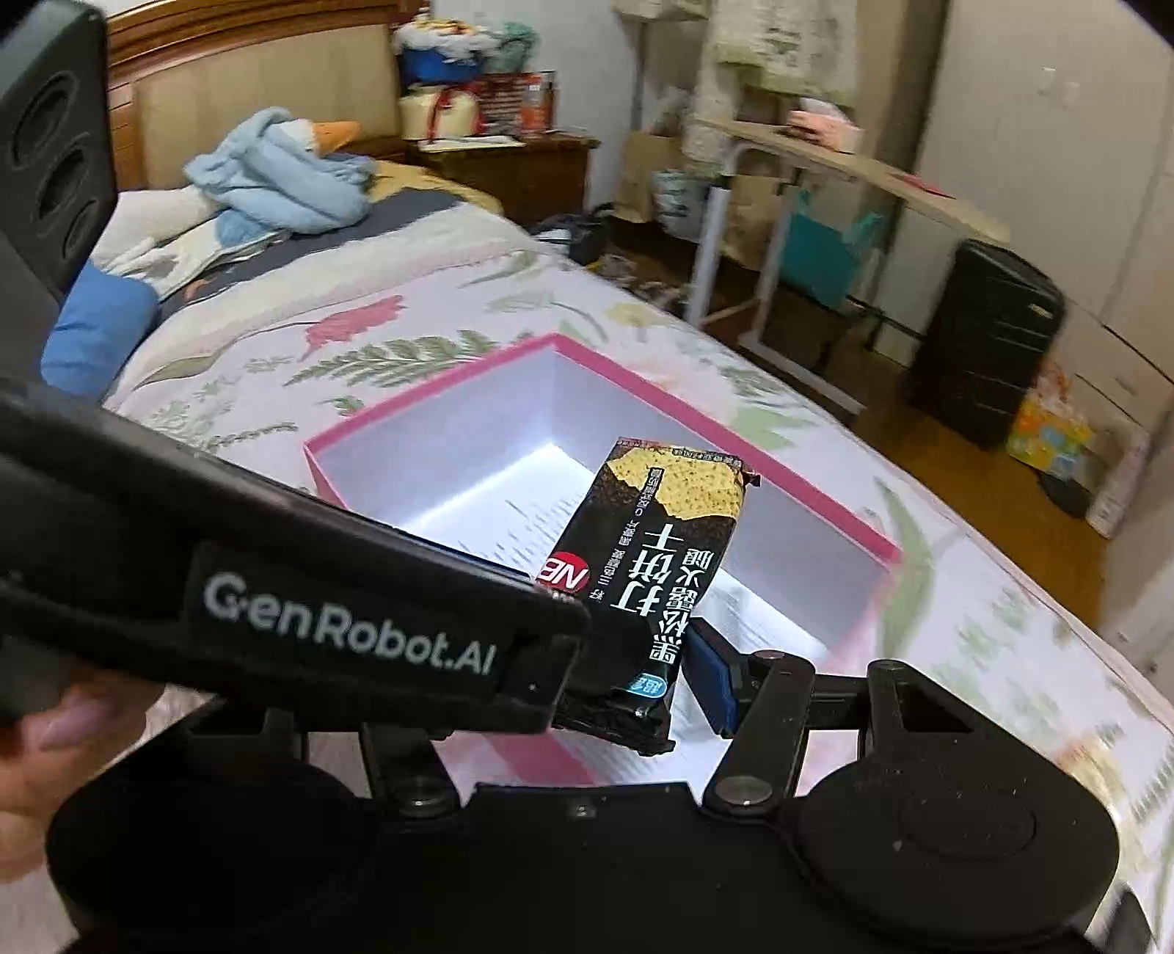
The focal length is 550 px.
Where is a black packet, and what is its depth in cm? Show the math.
Location: (642, 548)
Opposite edges: (548, 561), (693, 607)
Size in the image = √((693 - 548)² + (607 - 561)²) = 152 px
Physical size ≈ 4.4 cm
Depth = focal length · physical size / size in the image = 550 · 4.4 / 152 = 15.9 cm
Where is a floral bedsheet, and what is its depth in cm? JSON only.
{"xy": [960, 614], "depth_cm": 36.0}
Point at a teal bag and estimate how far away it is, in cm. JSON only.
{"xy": [821, 260], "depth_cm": 129.7}
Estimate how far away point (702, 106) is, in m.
1.109
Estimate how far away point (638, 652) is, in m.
0.140
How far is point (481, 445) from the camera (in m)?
0.407
